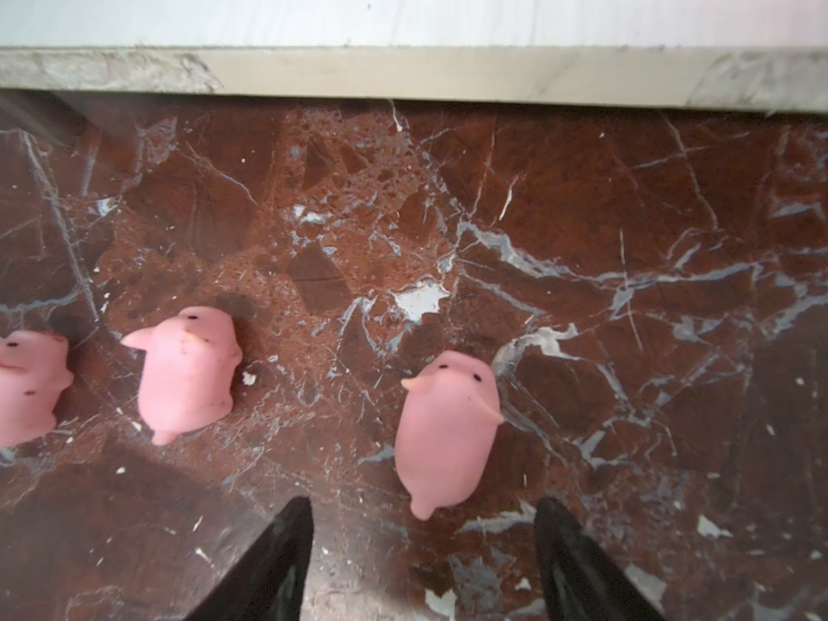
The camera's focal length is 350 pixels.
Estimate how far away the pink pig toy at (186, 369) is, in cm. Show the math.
Real size ≈ 4.0 cm
Edge pixels: (166, 320), (210, 423)
Apparent size = √((210 − 166)² + (423 − 320)²) = 112 px
Distance from the camera = focal length × real size ÷ apparent size = 350 × 4.0 ÷ 112 = 12.5 cm
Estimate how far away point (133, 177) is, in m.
0.183
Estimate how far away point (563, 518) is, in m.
0.083
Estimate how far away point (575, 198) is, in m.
0.143
